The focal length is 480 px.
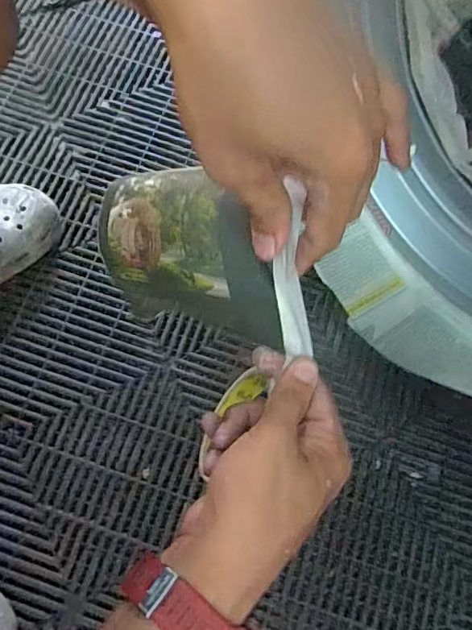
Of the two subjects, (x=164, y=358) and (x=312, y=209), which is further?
(x=164, y=358)

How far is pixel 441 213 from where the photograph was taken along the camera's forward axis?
471 millimetres

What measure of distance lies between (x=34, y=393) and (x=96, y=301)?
0.455ft

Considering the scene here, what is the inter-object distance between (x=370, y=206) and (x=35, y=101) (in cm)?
54.0

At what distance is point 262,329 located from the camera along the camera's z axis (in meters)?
0.316

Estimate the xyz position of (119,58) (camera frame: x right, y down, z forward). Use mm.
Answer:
(-184, -406, 756)

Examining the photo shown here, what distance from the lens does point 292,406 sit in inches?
11.21

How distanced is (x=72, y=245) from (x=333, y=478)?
1.679 ft

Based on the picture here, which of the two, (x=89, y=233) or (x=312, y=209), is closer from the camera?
(x=312, y=209)

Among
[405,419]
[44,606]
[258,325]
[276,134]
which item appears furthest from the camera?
[405,419]

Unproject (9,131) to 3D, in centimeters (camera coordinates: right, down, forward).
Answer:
(-33.4, -27.0, 70.3)

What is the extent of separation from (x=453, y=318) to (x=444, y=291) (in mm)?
31

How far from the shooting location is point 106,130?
28.26 inches

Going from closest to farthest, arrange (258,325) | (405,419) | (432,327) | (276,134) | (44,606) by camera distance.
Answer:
1. (276,134)
2. (258,325)
3. (432,327)
4. (44,606)
5. (405,419)

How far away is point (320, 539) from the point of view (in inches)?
22.07

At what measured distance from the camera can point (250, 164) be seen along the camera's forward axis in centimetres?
21.1

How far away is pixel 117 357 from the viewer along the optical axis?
2.009 feet

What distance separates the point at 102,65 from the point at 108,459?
1.959ft

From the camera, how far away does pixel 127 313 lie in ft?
2.075

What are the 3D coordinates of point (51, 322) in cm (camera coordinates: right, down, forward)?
(-24.1, 1.0, 62.2)

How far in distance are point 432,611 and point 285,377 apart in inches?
16.52

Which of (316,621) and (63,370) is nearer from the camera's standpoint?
(316,621)

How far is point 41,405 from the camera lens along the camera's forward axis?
586 mm
